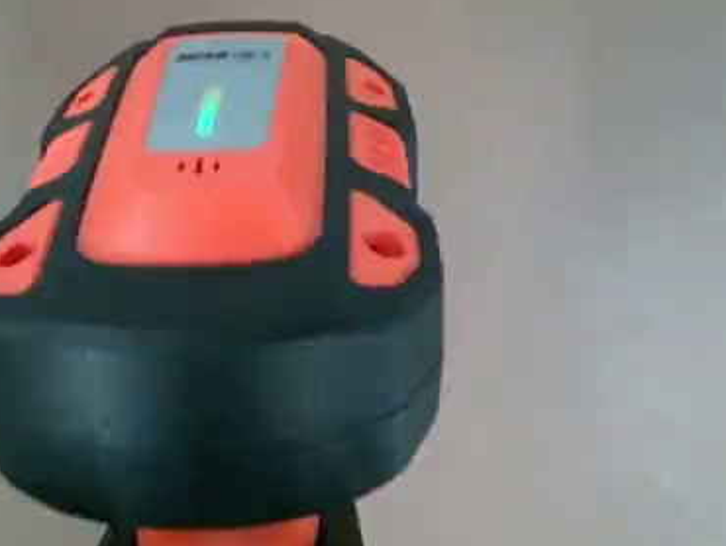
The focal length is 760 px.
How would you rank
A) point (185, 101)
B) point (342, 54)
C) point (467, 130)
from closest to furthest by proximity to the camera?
point (185, 101) < point (342, 54) < point (467, 130)

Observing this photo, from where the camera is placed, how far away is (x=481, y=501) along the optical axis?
14.61 inches

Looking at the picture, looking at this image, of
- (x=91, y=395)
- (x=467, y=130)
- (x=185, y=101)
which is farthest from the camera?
(x=467, y=130)

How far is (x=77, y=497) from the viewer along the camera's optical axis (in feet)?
0.317

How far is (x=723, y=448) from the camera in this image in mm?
377

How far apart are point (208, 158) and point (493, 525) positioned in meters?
0.308

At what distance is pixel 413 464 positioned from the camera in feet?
1.187

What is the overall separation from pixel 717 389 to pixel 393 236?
30.9 centimetres

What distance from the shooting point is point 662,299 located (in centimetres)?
35.3

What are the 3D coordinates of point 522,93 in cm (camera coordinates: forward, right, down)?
(32.1, 6.6, -7.5)

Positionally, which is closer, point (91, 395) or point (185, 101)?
point (91, 395)

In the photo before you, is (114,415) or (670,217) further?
(670,217)

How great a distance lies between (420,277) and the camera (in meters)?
0.103

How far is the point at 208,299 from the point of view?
9.5 centimetres

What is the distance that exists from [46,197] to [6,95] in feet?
0.712

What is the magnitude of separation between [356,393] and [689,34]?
0.937 ft

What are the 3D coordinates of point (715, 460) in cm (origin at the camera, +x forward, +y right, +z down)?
(37.8, 16.5, 8.8)

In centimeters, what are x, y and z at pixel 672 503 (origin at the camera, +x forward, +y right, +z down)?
(38.2, 14.7, 11.0)

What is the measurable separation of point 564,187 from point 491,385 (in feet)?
0.310

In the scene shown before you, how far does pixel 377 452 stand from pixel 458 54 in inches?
9.56

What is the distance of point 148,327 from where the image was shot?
0.091 meters

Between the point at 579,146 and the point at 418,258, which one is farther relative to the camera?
the point at 579,146

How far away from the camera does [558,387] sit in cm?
35.9
